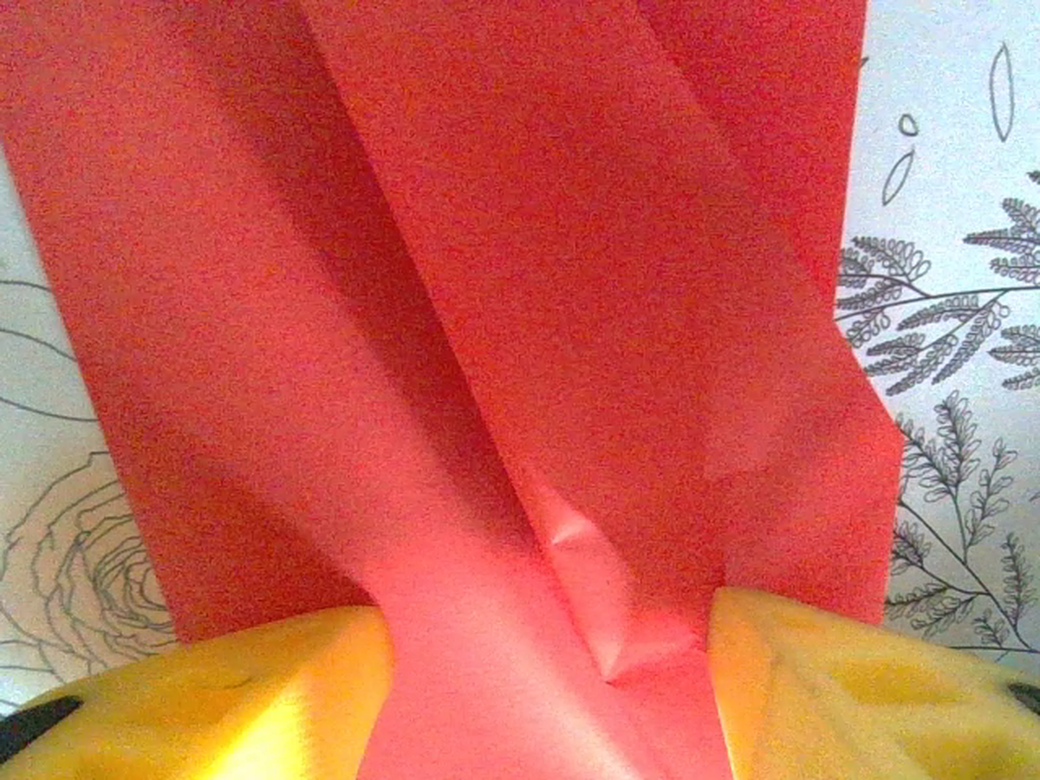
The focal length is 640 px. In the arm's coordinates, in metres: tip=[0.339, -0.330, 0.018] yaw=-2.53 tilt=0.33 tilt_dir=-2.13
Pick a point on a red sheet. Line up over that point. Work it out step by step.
Red sheet: at (286, 199)
Where the gripper would land: (537, 622)
Offset right in the image ≈ -0.027 m
Offset up in the image ≈ 0.061 m
Image right, in the arm's axes = (cos(yaw), sin(yaw)) = (cos(-2.53), sin(-2.53)) = (-0.819, -0.574)
Image up, in the arm's axes = (-sin(yaw), cos(yaw)) = (0.574, -0.819)
Move = offset right × image right + offset up × image up = -0.027 × (-0.819, -0.574) + 0.061 × (0.574, -0.819) = (0.057, -0.034) m
Goal = tip + move = (0.339, -0.330) + (0.057, -0.034) = (0.396, -0.364) m
Distance to move = √(0.057² + (-0.034)²) = 0.066 m
Already lined up (within 0.02 m)? 0.066 ≥ 0.02, so no
